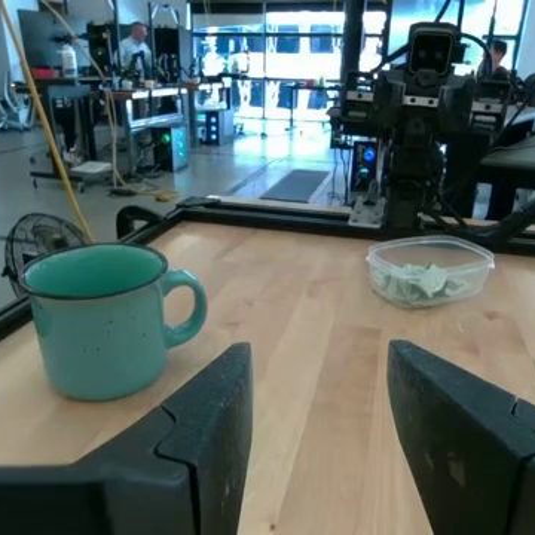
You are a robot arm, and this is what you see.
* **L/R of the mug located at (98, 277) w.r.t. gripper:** left
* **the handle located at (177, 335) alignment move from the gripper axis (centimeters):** left 9.5, down 14.2
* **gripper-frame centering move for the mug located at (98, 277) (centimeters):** left 16.4, down 9.3
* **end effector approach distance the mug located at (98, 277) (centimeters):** 29.8
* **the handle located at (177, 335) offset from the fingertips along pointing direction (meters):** 0.283
